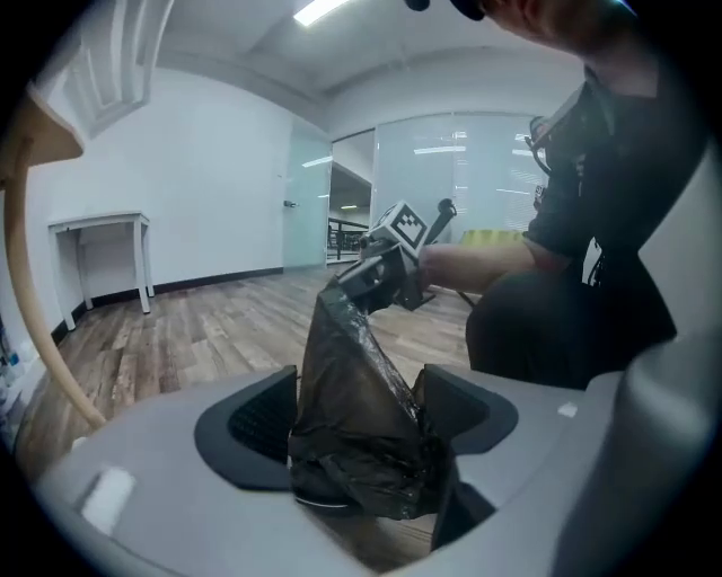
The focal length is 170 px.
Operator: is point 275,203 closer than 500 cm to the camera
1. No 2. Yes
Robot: 2
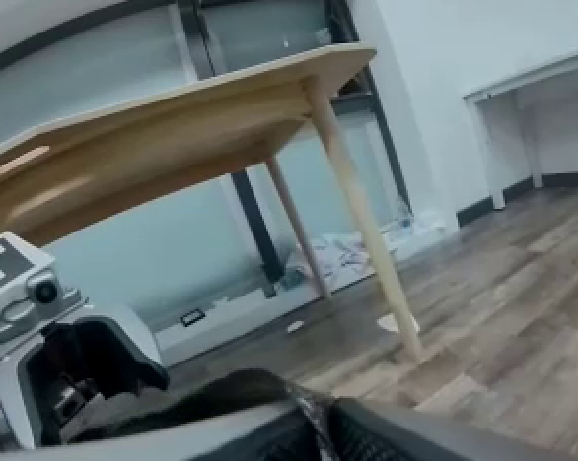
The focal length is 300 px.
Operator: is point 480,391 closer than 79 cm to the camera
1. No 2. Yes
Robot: 2
